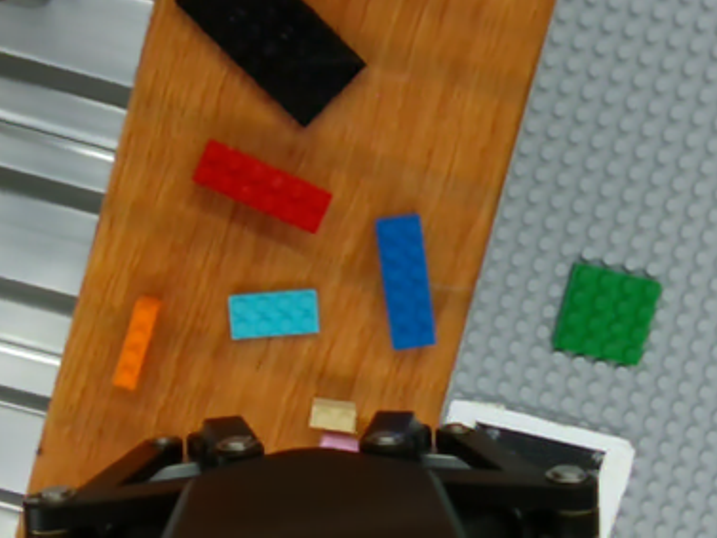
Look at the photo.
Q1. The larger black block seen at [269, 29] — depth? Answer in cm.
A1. Looks like 29.9 centimeters.

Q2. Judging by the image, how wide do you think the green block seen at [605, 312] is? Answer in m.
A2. Just about 0.033 meters.

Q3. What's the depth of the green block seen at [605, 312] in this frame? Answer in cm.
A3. 31.2 centimeters or so.

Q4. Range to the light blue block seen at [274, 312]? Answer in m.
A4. The light blue block seen at [274, 312] sits about 0.312 meters away.

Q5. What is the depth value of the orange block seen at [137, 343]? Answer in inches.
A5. About 12.2 inches.

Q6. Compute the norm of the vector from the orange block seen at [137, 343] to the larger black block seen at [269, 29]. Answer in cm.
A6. Around 12.1 centimeters, point to point.

